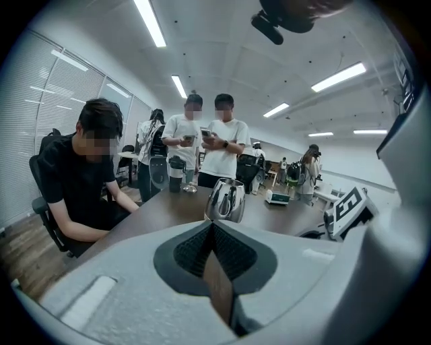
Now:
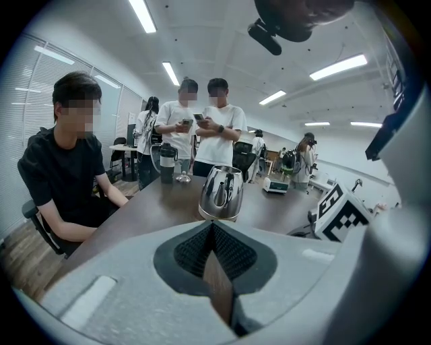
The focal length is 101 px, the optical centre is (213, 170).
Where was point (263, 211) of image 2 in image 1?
[264, 221]
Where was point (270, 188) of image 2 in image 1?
[272, 200]
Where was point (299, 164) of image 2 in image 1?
[304, 175]
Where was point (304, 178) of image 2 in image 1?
[309, 190]
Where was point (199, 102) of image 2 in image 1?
[204, 115]
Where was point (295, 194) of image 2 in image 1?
[299, 205]
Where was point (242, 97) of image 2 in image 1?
[246, 109]
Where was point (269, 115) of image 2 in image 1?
[273, 127]
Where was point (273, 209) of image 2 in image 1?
[275, 220]
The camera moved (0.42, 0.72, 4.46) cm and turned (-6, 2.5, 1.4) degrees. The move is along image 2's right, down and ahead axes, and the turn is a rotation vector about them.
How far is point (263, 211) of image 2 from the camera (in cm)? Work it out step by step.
Same point in image 1: (264, 221)
Lens distortion: too large to triangulate
Depth ≈ 43.4 cm
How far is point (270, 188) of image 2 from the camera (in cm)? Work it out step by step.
Same point in image 1: (272, 200)
Lens distortion: too large to triangulate
Depth ≈ 63.8 cm
